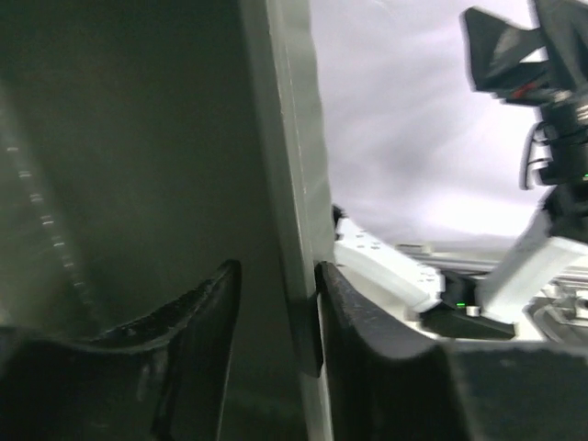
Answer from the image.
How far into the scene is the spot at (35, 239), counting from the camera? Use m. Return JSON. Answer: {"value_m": 0.220}
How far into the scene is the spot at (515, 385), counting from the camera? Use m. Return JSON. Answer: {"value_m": 0.031}
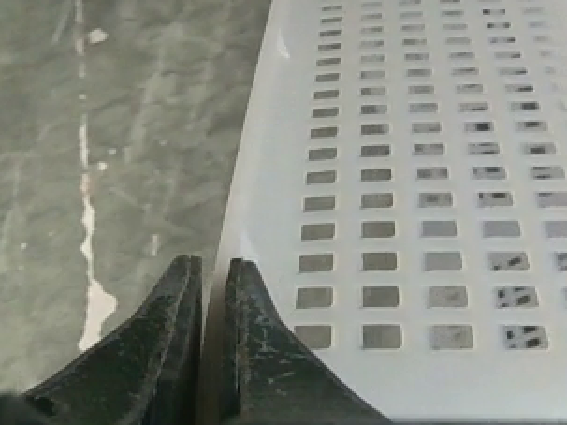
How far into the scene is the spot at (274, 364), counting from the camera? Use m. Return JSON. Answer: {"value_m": 0.091}
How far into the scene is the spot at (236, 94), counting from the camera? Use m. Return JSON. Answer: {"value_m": 0.393}
